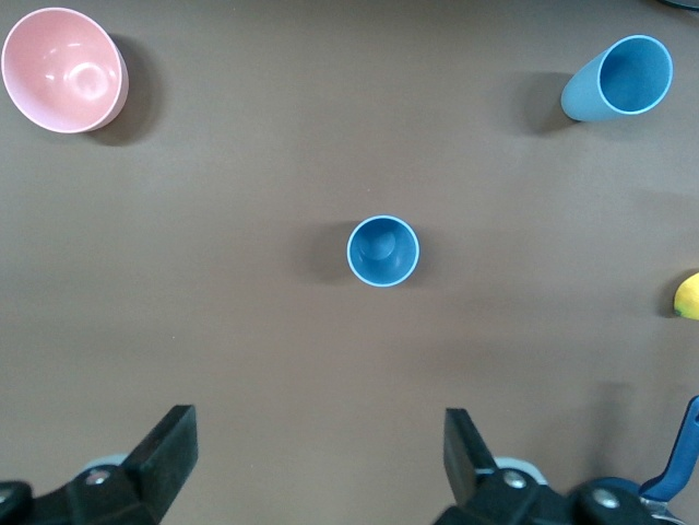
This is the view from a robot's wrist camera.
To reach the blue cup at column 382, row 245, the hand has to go right.
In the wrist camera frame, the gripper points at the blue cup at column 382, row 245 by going up.
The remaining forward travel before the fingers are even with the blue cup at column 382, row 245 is 40 cm.
